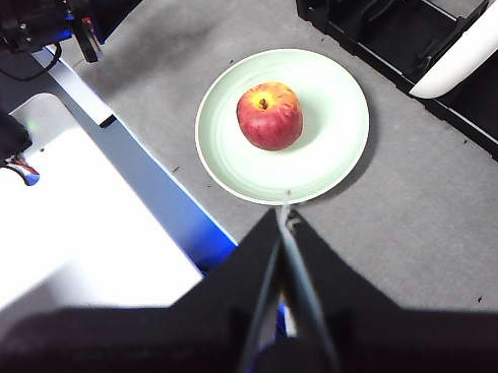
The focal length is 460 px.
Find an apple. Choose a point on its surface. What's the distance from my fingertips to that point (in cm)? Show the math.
Where the fingertips would meet: pixel (283, 220), depth ≈ 13.4 cm
Apple: pixel (269, 112), depth ≈ 47.5 cm
Forward = object depth - fingertip depth = 47.5 - 13.4 = 34.1 cm
Right of the fingertips ≈ -1.4 cm
Down from the fingertips ≈ -4.6 cm
Straight-line distance = √(forward² + right² + down²) = √(34.1² + (-1.4)² + (-4.6)²) = 34.4 cm
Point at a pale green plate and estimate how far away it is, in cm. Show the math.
Location: (306, 169)
Edge pixels: (195, 126), (368, 126)
Span in pixels = 368 - 195 = 173 px
Physical span ≈ 19.7 cm
Depth = focal length × physical span / span in pixels = 460 × 19.7 / 173 = 52.4 cm
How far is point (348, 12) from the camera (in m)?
0.595
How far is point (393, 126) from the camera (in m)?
0.529
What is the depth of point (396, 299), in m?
0.448
